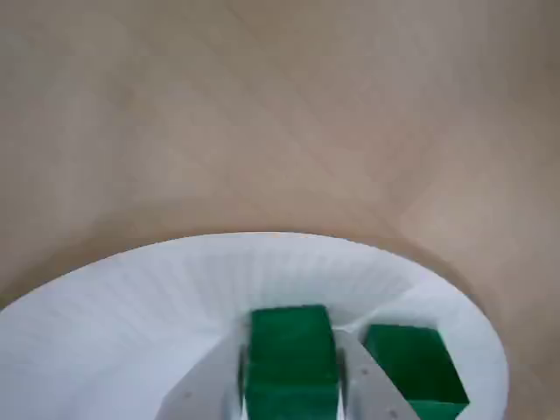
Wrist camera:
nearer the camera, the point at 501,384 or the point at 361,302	The point at 361,302
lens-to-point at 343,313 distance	0.136 m
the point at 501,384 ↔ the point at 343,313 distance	0.096 m
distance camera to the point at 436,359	0.133 m
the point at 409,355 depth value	0.134 m
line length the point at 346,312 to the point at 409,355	0.023 m
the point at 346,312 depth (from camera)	0.136 m
